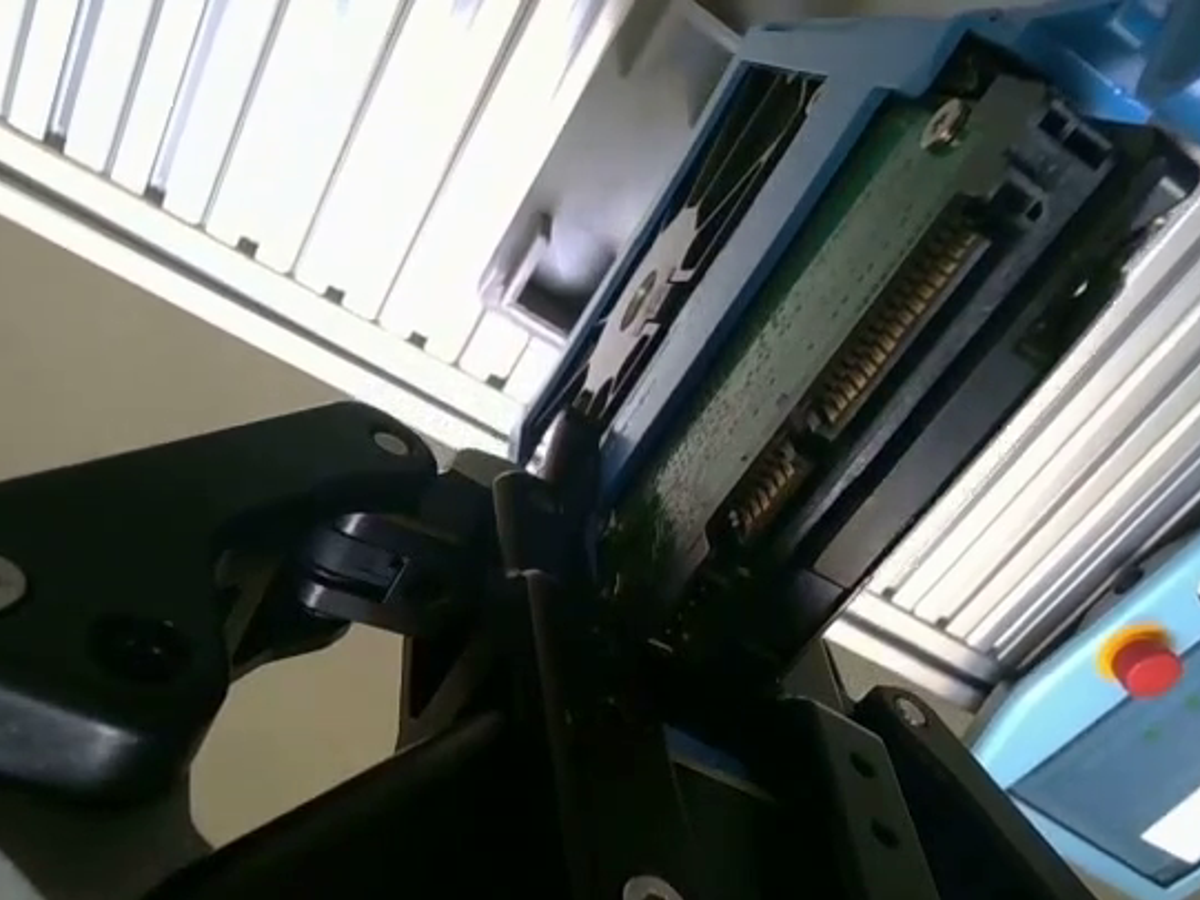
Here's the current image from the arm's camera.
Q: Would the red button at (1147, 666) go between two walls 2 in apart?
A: Yes
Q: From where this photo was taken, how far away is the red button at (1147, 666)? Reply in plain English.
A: Seen from the camera, the red button at (1147, 666) lies at a depth of 0.439 m.
